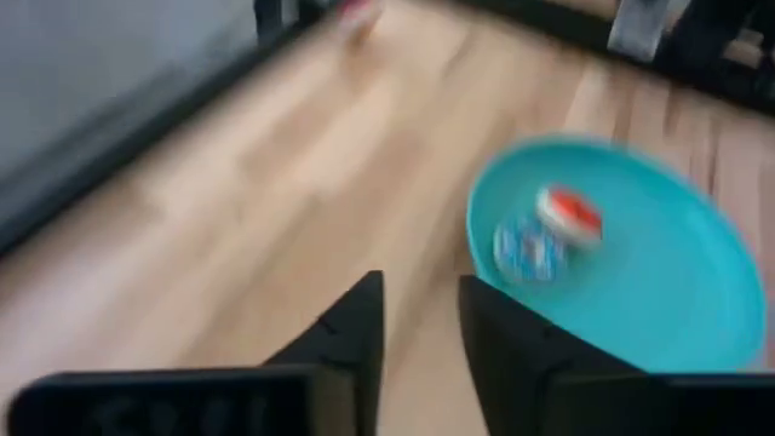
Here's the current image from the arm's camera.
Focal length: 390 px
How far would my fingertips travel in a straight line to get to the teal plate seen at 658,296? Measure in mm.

261 millimeters

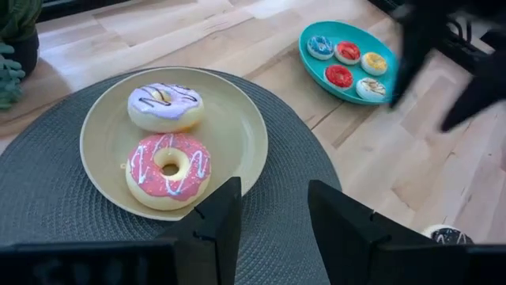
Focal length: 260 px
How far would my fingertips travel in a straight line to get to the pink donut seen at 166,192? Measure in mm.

163 millimeters

